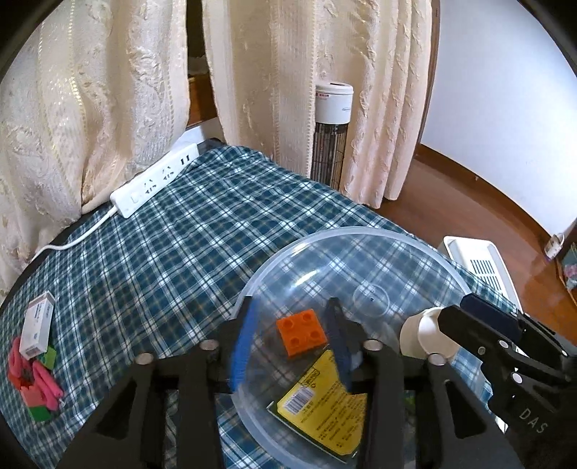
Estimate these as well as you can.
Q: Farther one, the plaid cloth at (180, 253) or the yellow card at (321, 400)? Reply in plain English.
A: Of the plaid cloth at (180, 253) and the yellow card at (321, 400), the more distant from the viewpoint is the plaid cloth.
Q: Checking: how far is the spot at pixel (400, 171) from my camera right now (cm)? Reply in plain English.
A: The camera sees the spot at pixel (400, 171) at a depth of 121.6 centimetres.
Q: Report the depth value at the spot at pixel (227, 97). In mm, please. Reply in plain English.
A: Measured from the camera, the spot at pixel (227, 97) is 384 millimetres away.
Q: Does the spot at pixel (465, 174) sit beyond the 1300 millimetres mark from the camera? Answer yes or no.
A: yes
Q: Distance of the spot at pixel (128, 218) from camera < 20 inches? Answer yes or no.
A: yes
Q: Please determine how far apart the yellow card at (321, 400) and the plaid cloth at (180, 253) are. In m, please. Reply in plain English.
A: Measured in 3D, the distance from the yellow card at (321, 400) to the plaid cloth at (180, 253) is 0.213 metres.
